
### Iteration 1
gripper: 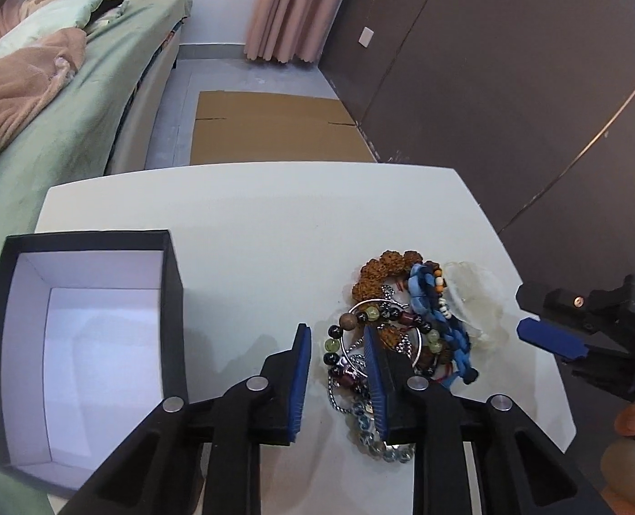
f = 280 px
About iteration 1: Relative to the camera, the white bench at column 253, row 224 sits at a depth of 7.7 inches.

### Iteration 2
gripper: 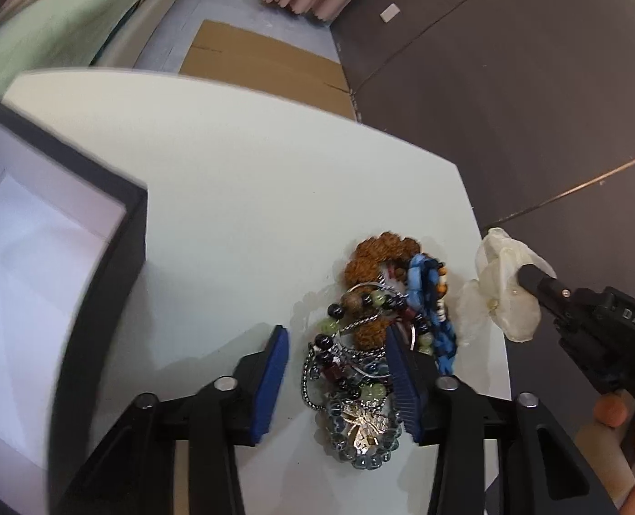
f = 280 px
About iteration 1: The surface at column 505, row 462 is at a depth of 1.5 inches.
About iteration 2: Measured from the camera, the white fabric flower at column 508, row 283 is 6.2 inches away.
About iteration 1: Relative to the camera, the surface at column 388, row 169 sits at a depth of 10.8 inches.
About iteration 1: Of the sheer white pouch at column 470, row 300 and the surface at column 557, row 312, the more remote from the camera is the sheer white pouch at column 470, row 300.
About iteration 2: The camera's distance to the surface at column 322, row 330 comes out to 5.0 inches.
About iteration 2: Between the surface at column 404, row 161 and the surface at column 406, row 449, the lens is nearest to the surface at column 406, row 449.
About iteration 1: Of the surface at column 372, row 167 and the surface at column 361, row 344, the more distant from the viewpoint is the surface at column 372, row 167.
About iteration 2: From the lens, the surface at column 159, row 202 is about 4.6 inches away.
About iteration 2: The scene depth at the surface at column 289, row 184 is 6.4 inches.
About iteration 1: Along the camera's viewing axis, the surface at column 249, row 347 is 6.0 inches out.
